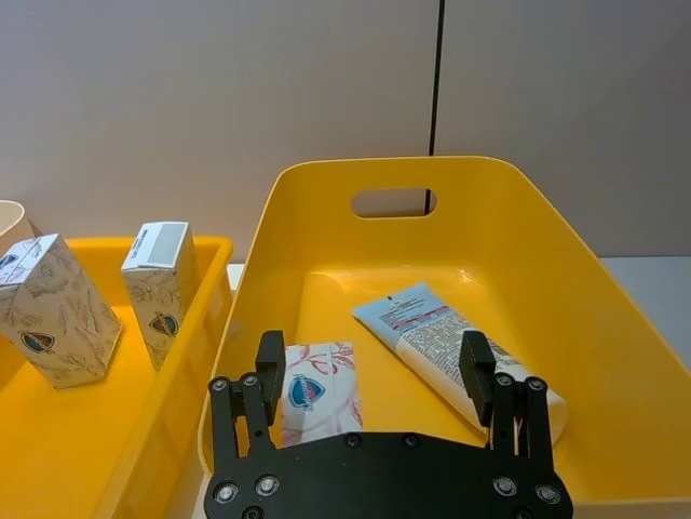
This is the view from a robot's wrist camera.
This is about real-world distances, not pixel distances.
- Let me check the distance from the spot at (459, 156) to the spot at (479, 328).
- 152 mm
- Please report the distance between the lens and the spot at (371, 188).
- 388 mm
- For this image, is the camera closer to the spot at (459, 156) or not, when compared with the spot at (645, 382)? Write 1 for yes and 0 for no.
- 0
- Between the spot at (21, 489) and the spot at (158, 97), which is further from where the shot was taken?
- the spot at (158, 97)
